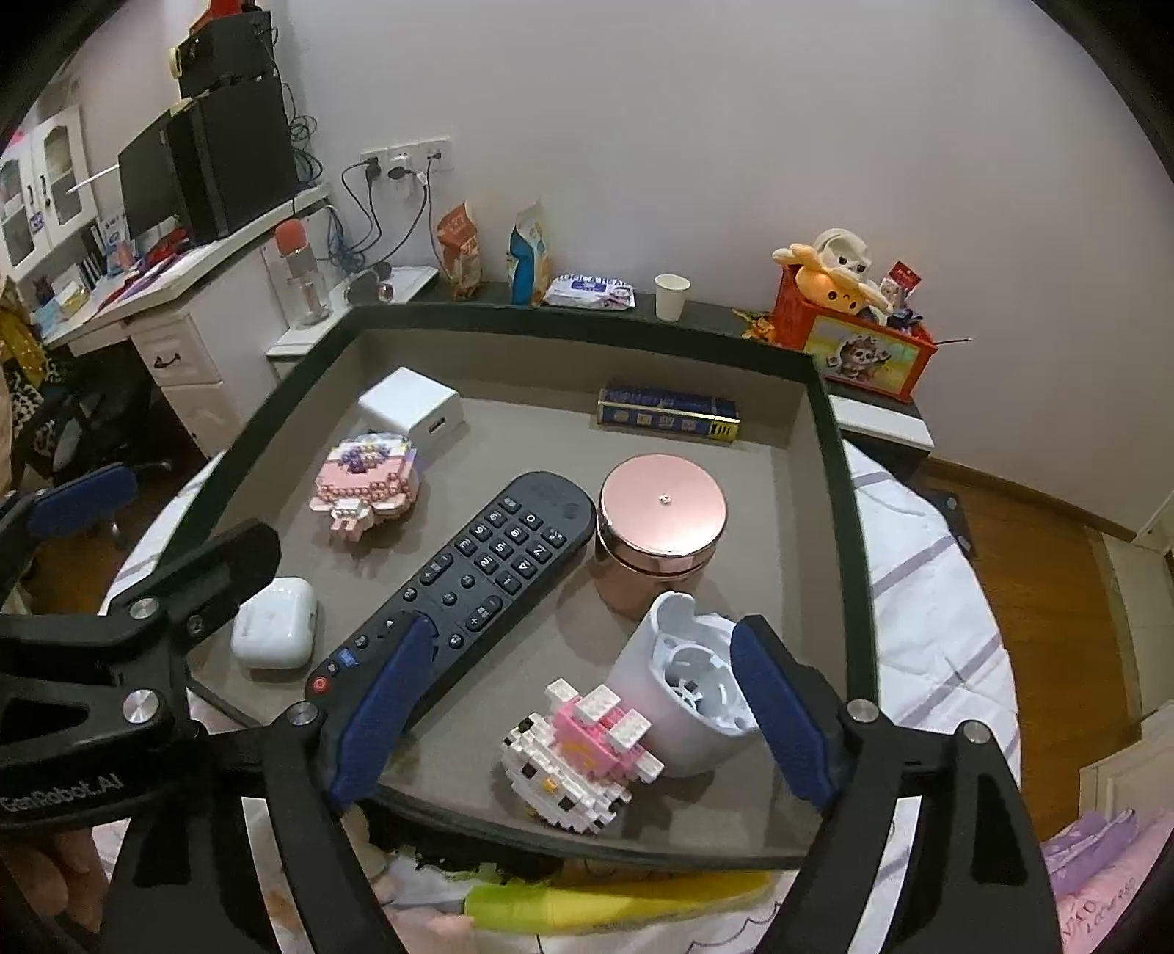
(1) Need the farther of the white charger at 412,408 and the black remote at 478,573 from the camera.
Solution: The white charger.
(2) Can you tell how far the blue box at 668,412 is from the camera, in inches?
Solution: Roughly 10in.
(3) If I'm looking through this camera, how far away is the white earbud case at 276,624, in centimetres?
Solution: Roughly 16cm.
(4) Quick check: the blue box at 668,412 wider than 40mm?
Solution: No.
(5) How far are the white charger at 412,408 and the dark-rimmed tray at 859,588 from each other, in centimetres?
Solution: Roughly 23cm.
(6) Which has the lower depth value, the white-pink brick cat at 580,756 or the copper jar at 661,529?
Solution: The white-pink brick cat.
